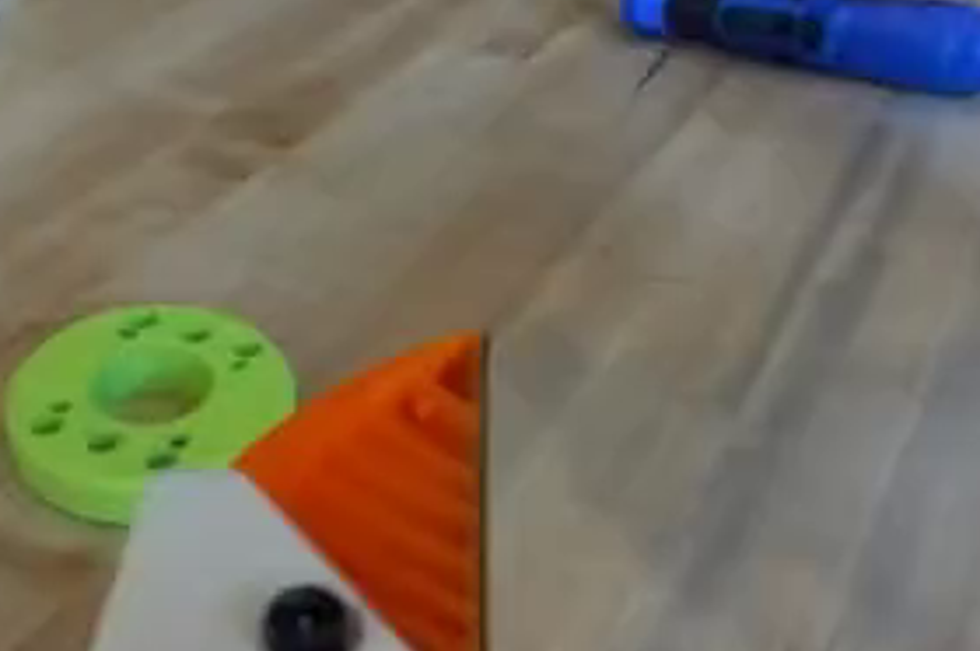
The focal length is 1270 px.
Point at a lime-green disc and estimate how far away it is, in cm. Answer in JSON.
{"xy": [148, 390], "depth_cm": 42.6}
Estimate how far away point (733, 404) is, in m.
0.453
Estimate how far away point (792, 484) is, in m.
0.422
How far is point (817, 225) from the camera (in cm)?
55.2
